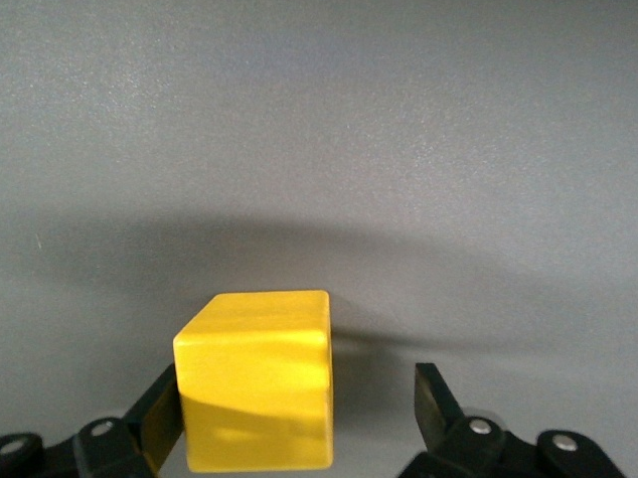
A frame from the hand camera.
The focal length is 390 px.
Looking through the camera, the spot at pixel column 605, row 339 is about seventeen centimetres away.
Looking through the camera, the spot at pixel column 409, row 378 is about eighteen centimetres away.
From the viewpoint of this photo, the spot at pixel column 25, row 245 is seventeen centimetres away.
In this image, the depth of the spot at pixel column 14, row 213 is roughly seventeen centimetres.
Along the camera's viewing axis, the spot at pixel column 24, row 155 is sixteen centimetres out.
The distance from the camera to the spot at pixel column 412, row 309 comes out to seventeen centimetres.
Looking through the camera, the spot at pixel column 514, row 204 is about seventeen centimetres away.
